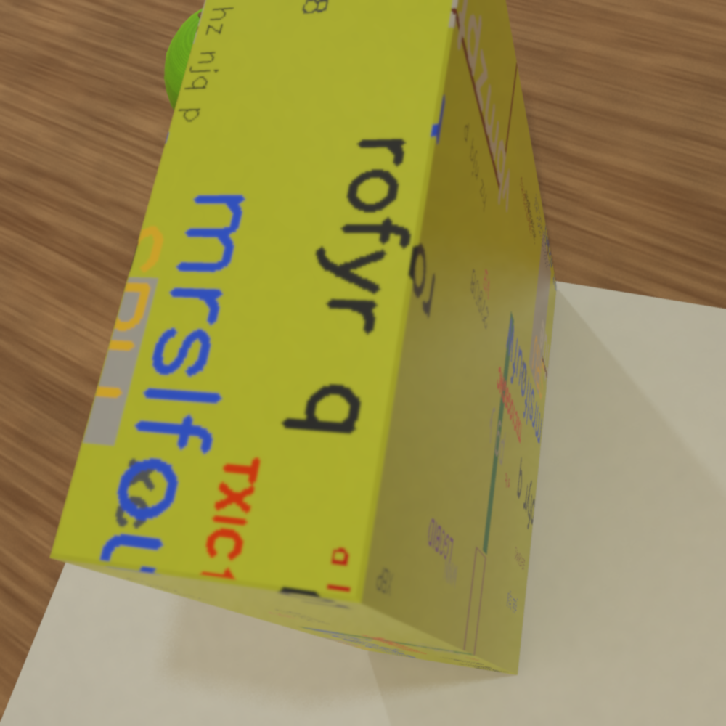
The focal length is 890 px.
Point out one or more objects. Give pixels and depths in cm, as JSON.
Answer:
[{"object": "box", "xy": [333, 335], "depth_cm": 15.5}]

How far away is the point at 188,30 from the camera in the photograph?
402 mm

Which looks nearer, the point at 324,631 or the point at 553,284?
the point at 324,631

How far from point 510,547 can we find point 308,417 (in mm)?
155

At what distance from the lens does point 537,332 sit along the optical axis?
32.0 centimetres

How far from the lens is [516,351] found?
0.902ft

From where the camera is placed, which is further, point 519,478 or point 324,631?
point 519,478

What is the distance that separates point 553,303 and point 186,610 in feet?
0.64

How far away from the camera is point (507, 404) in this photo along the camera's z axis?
10.40 inches

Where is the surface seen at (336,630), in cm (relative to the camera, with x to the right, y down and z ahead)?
(-0.7, 6.9, 23.0)

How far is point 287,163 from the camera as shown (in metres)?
0.17

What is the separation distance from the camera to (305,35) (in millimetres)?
183

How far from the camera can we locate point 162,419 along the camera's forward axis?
15.8cm

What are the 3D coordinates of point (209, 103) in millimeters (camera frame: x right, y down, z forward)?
(-32, -53, 183)

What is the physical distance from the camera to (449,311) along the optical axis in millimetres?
184

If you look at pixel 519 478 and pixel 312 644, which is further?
pixel 312 644

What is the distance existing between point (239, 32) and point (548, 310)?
0.637 ft

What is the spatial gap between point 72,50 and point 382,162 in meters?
0.41
